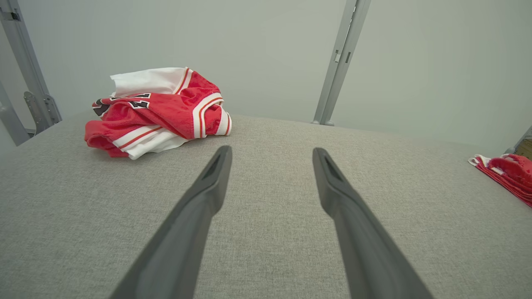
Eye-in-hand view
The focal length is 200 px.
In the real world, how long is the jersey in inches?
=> Around 7.7 inches long.
